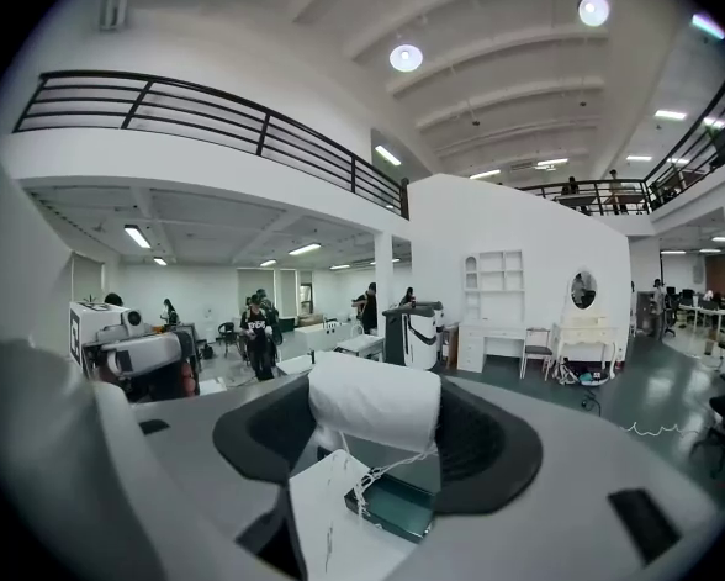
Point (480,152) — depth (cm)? It's 485.3 cm away.
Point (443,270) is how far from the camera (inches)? That's 127.4 in.
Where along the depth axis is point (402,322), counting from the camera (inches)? Somewhere near 96.3 in.
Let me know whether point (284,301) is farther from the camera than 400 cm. yes
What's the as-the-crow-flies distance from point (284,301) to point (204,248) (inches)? About 140.4 in.
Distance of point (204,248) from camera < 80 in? no
